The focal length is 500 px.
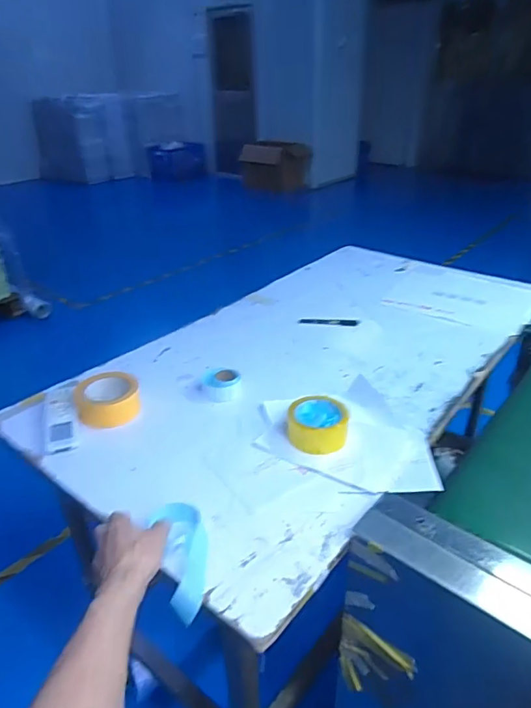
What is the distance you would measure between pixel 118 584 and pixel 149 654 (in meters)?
0.71

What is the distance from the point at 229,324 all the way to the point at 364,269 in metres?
0.51

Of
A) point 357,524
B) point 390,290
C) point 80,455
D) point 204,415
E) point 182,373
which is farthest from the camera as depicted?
point 390,290

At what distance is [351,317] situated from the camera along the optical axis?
3.932ft

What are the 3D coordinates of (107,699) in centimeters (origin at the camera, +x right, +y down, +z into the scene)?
(-12.0, 26.3, 37.8)

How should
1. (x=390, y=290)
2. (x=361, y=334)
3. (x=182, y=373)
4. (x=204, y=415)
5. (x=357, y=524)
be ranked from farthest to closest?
(x=390, y=290) → (x=361, y=334) → (x=182, y=373) → (x=204, y=415) → (x=357, y=524)

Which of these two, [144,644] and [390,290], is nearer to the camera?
[144,644]

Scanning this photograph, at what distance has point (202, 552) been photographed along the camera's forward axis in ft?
2.00

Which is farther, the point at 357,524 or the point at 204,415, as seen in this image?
the point at 204,415

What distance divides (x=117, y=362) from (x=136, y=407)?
20.8 centimetres

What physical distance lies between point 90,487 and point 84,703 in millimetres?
397

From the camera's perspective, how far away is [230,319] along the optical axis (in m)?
1.21

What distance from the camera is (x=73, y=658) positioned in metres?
0.39

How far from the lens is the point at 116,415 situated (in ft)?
2.83

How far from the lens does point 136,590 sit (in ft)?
1.59

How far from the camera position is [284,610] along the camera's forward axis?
0.56 m

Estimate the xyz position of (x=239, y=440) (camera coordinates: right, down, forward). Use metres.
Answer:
(-0.043, 0.140, 0.802)

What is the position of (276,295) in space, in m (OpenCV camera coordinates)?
(0.029, -0.157, 1.323)

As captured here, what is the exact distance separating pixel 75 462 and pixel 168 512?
0.681 ft

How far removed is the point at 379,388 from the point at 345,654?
1.441ft

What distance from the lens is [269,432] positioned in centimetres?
81.6

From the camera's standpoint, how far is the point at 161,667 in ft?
3.39

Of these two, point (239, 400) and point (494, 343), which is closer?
point (239, 400)
